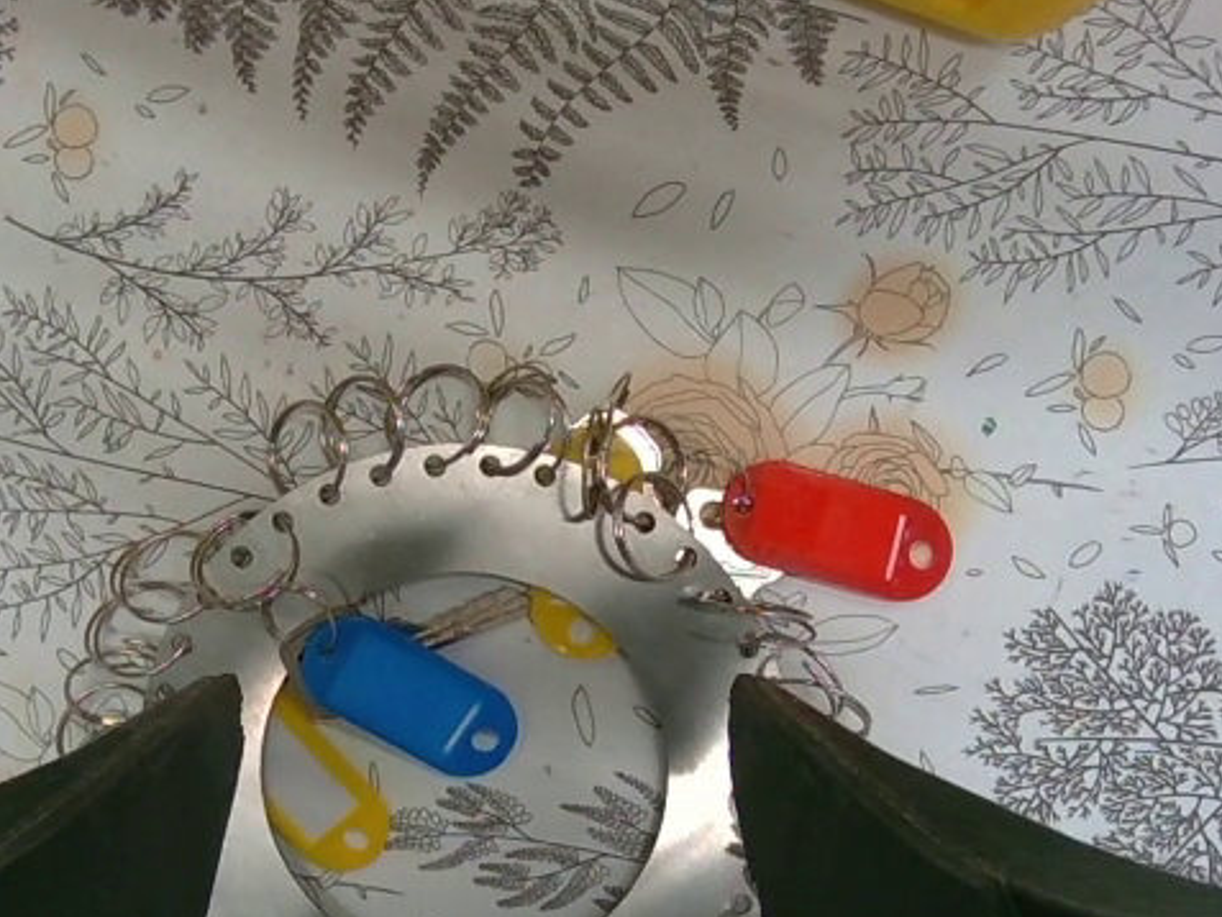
Which of the red key located at column 810, row 523 or the blue key located at column 367, row 669 has the larger y coordinate if y increases upward in the image?
The red key.
The red key located at column 810, row 523 would fall on which page of a book spread, left or right, if the image is printed mirrored?
Left.
Suppose the red key located at column 810, row 523 stays put and the blue key located at column 367, row 669 is blown toward it. Would the blue key located at column 367, row 669 drift to the right in the photo?
Yes.
With y pointing up, when moving the mouse from the red key located at column 810, row 523 to the blue key located at column 367, row 669, is the vertical offset negative or positive?
Negative.
